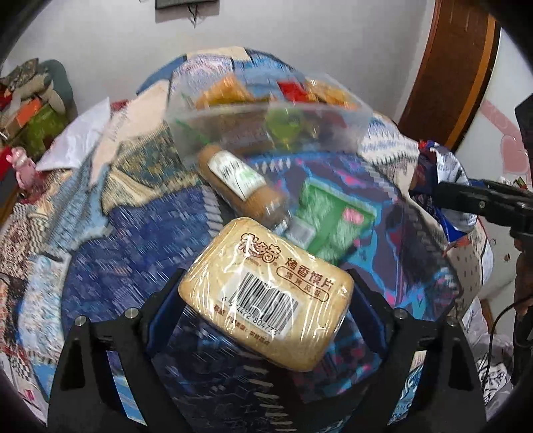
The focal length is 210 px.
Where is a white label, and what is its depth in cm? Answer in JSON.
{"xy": [241, 179], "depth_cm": 17.0}
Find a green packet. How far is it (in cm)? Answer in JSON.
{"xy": [328, 220], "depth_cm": 13.7}
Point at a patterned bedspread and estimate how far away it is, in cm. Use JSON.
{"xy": [93, 248], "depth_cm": 15.9}
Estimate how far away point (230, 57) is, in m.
0.484
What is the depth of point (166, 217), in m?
0.182
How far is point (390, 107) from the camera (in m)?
1.685
